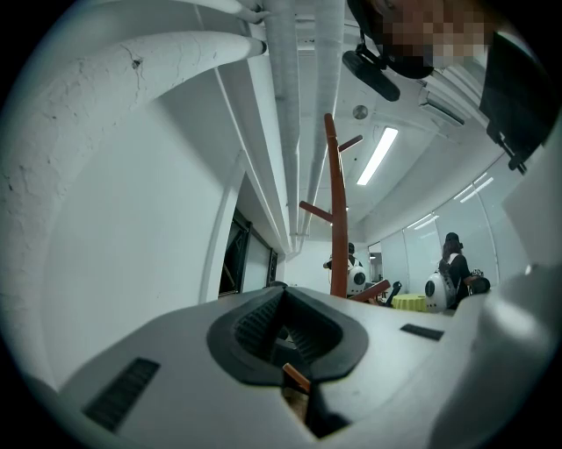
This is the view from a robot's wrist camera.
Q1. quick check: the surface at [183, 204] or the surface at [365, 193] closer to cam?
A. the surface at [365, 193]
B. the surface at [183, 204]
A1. B.

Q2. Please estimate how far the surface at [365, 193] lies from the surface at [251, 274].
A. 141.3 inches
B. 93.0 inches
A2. A.

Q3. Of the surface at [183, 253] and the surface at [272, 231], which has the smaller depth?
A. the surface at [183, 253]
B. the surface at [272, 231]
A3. A.

